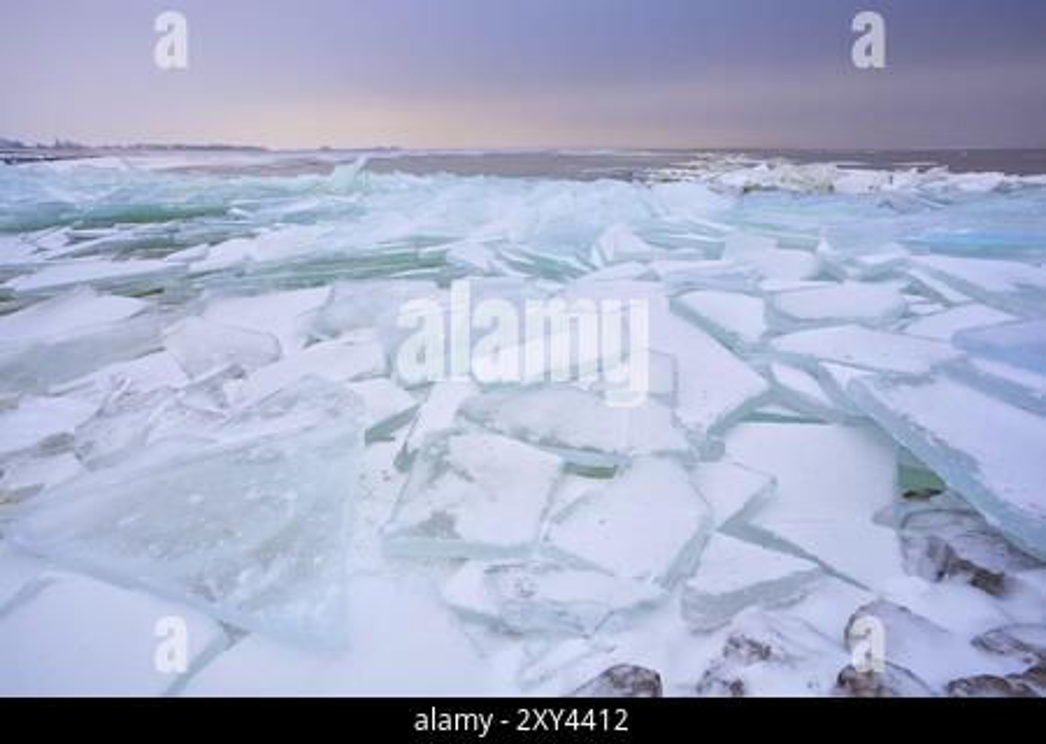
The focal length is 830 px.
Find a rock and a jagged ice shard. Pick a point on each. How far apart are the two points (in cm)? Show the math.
Rock: at (772, 659), depth ≈ 163.9 cm
Jagged ice shard: at (226, 514), depth ≈ 203.8 cm
Difference across the image ≈ 124.3 cm
Depth difference = 203.8 - 163.9 = 39.9 cm
Distance = sqrt(difference across the image^2 + depth difference^2) = sqrt(124.3^2 + 39.9^2) = 130.5 cm
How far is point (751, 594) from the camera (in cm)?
180.6
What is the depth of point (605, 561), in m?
1.92
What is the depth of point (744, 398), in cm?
258.2
